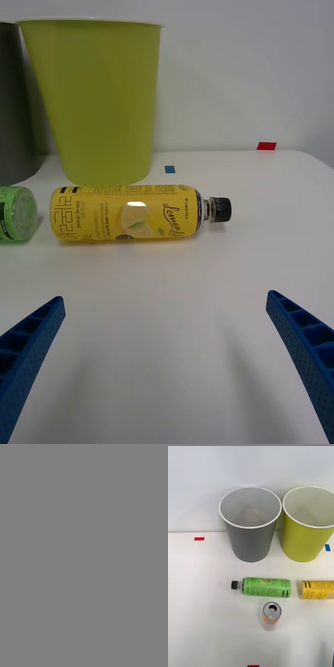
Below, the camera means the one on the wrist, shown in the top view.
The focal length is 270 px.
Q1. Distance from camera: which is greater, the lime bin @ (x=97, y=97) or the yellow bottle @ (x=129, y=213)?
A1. lime bin

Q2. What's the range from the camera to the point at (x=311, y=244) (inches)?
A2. 13.2

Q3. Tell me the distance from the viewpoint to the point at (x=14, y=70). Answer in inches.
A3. 15.7

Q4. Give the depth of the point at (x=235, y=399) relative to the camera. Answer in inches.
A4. 7.3

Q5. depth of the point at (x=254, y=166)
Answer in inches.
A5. 21.7

